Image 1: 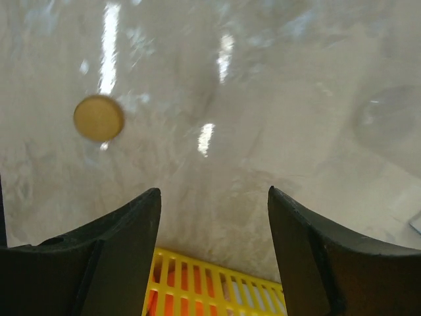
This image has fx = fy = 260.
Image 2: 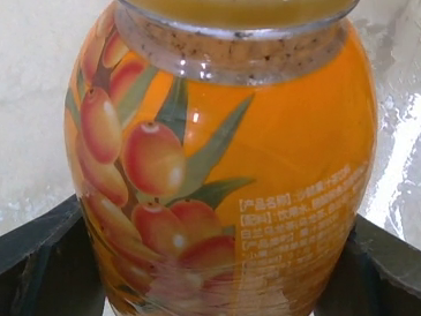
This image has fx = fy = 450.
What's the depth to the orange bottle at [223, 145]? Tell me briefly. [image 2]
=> Close to 6.3 cm.
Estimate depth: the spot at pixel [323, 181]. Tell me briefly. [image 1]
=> Roughly 28.7 cm.
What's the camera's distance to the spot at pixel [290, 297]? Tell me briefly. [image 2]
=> Around 9.2 cm.
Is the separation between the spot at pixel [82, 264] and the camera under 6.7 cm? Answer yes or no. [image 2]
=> No
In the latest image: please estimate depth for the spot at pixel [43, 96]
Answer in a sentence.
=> I'd say 36.6 cm.
